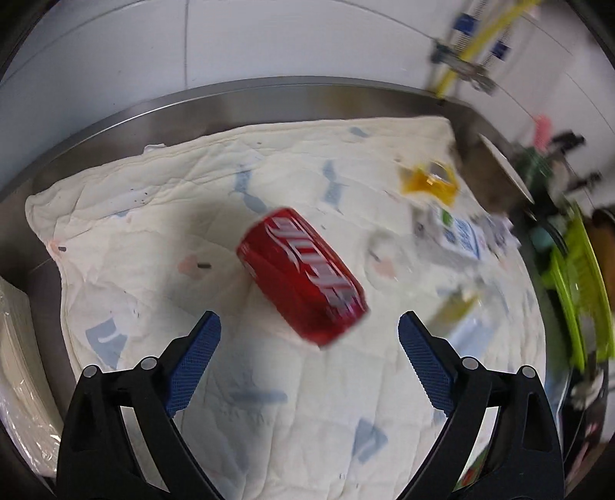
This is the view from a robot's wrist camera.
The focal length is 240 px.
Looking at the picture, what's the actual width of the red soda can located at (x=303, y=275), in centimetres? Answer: Approx. 6.4 cm
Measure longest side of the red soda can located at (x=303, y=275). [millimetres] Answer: Approx. 102 mm
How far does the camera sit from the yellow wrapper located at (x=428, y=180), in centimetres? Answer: Approx. 30.2 cm
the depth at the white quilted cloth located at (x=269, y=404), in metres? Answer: Approx. 0.168 m
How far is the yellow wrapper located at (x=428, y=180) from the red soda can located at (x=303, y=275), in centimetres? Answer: Approx. 25.1 cm
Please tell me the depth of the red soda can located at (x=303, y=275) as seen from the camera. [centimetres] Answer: Approx. 16.4 cm
